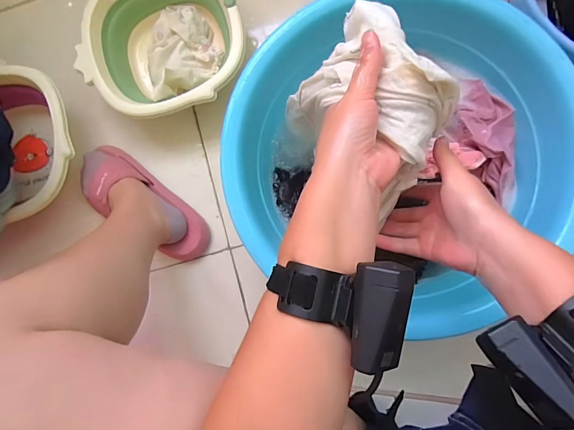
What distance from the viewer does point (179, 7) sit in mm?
606

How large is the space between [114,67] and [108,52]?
0.026m

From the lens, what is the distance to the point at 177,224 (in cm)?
58.8

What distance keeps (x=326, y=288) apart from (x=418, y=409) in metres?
0.295

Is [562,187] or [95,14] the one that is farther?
[95,14]

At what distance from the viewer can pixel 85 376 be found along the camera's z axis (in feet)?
0.820

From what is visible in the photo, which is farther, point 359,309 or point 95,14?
point 95,14

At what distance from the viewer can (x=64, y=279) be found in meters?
0.310

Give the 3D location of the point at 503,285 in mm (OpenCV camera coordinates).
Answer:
(173, 56, 280)

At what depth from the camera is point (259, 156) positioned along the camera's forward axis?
1.656 feet

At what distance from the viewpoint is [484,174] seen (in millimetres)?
501

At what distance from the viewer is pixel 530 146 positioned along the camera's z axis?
46.6cm

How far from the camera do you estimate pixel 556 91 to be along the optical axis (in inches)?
16.48

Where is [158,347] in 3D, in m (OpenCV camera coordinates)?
(-0.216, 0.223, 0.609)

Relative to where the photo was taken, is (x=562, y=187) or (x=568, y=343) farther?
(x=562, y=187)

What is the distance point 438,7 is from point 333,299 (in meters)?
0.425

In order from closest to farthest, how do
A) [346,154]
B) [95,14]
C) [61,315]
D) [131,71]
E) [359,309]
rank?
[359,309]
[346,154]
[61,315]
[95,14]
[131,71]

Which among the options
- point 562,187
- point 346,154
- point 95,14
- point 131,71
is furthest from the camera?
point 131,71

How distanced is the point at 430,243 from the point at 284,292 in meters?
0.187

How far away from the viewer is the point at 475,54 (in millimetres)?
472

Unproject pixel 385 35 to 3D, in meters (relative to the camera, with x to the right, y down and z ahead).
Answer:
(0.085, -0.157, 0.294)

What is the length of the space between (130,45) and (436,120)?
56.9cm

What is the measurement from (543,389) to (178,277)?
0.535 metres
